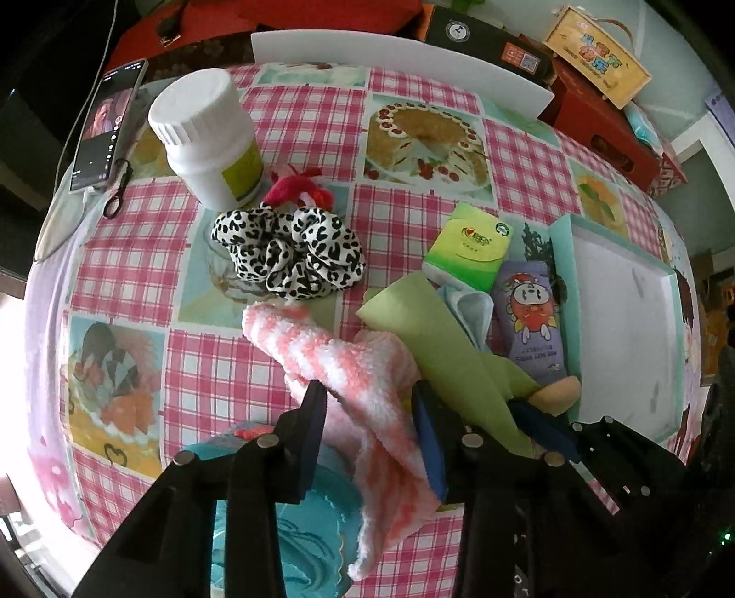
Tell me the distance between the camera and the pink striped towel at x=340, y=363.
That's 10.1 cm.

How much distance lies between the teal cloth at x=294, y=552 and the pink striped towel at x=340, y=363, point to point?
My estimate is 7.8 cm.

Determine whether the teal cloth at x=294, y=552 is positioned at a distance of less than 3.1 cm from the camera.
nope

